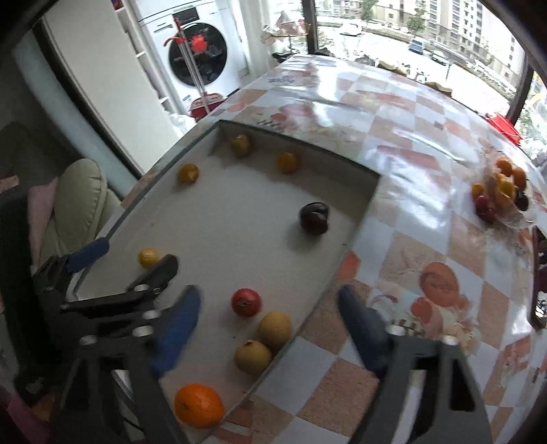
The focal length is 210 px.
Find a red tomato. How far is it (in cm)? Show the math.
Location: (245, 301)
Edges: (231, 302), (261, 302)
Size in the image = 261 - 231 = 30 px
Physical size: about 2.2 cm
Depth = focal length * physical size / size in the image = 210 * 2.2 / 30 = 15.4 cm
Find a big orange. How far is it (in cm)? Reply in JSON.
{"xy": [198, 406], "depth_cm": 10.3}
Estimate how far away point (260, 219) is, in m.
0.20
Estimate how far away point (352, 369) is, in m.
0.13
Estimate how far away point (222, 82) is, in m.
1.24
